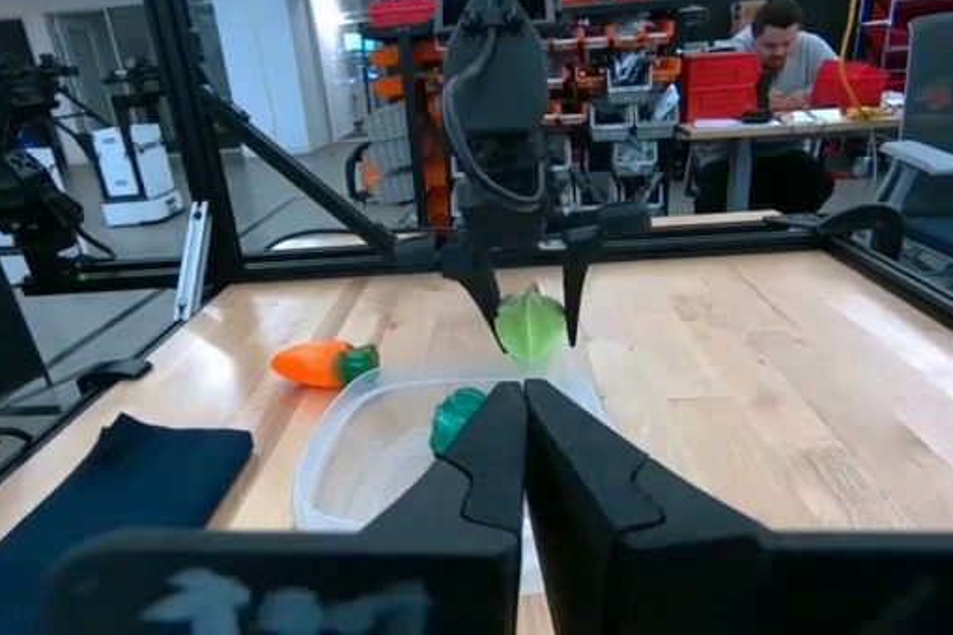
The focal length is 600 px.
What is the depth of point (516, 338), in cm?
43.6
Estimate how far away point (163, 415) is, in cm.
49.5
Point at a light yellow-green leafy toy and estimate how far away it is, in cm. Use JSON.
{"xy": [529, 320], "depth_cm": 44.5}
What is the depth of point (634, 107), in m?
2.513
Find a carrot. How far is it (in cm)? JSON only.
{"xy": [322, 363], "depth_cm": 50.1}
